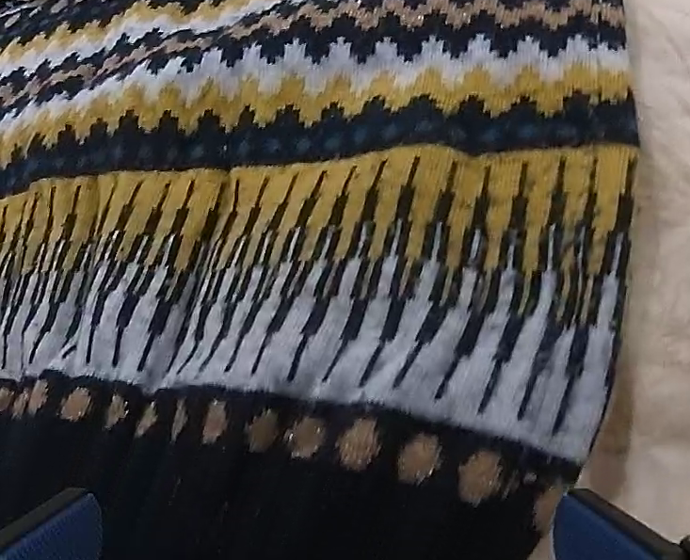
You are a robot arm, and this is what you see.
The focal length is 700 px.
<question>I want to know how far pixel [409, 152] is from pixel [355, 196]. Use inches.</question>
<answer>Approx. 0.9 in.</answer>
<question>I want to know how far pixel [569, 279] is from pixel [317, 353]. Use inches.</question>
<answer>Approx. 3.0 in.</answer>
<question>I want to know how far pixel [533, 557] is from pixel [262, 190]. Use inches.</question>
<answer>Approx. 6.0 in.</answer>
<question>What's the range from the camera to pixel [569, 279] in inches?</question>
<answer>Approx. 7.6 in.</answer>
<question>Less than 7 in from the camera: is that where pixel [355, 196] is? Answer yes or no.</question>
<answer>No.</answer>
